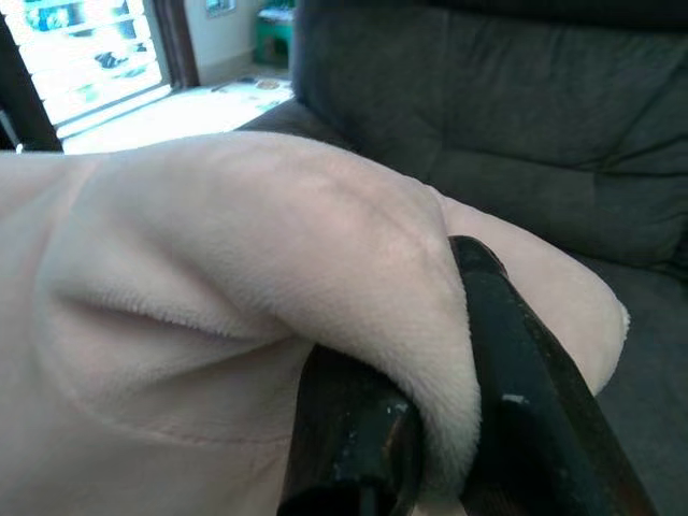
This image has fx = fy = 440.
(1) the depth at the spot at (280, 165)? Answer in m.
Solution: I'd say 0.066 metres.
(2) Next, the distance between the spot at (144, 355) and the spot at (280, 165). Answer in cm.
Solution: That's roughly 4.1 centimetres.
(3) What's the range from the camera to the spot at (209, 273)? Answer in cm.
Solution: Looks like 6.4 centimetres.
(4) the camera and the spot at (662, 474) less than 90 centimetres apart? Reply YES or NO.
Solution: YES.
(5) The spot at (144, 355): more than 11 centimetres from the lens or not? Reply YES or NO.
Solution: NO.
